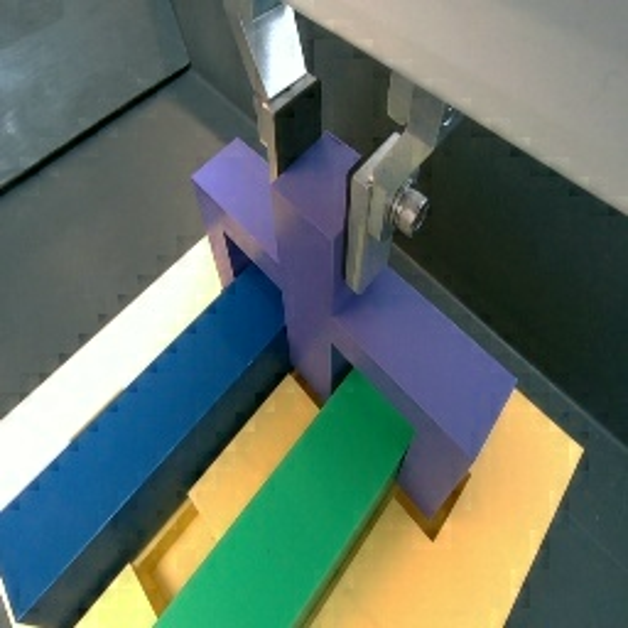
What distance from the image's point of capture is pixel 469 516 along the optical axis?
17.7cm

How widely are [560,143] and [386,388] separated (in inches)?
3.93

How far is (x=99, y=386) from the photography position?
0.213 metres

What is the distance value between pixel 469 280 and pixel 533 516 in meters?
0.141

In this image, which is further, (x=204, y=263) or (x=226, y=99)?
(x=226, y=99)

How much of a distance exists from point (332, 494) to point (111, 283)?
247 millimetres

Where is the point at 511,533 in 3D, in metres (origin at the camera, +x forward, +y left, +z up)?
(0.173, -0.093, -0.075)

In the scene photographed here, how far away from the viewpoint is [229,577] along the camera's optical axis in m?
0.138

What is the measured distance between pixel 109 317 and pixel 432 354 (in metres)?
0.254

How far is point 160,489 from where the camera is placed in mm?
173

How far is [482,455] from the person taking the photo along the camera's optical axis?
19.0 cm

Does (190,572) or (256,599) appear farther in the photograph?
(190,572)

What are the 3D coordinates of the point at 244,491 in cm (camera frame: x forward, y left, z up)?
(18.4, 3.0, -6.4)

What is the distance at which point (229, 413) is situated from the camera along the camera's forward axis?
189mm

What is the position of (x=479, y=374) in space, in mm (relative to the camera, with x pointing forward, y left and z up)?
(142, -64, -17)

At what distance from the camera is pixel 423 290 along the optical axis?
0.299 meters

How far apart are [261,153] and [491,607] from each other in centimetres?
33.0

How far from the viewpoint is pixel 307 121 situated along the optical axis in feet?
0.460

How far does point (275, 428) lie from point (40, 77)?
38.1 centimetres

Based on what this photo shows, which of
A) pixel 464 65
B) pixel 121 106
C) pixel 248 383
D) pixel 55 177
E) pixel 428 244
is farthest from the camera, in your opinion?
pixel 121 106

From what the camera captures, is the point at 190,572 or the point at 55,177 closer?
the point at 190,572

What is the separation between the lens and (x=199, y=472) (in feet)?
0.636

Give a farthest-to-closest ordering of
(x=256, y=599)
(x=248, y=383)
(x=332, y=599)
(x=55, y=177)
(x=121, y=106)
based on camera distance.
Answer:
1. (x=121, y=106)
2. (x=55, y=177)
3. (x=248, y=383)
4. (x=332, y=599)
5. (x=256, y=599)
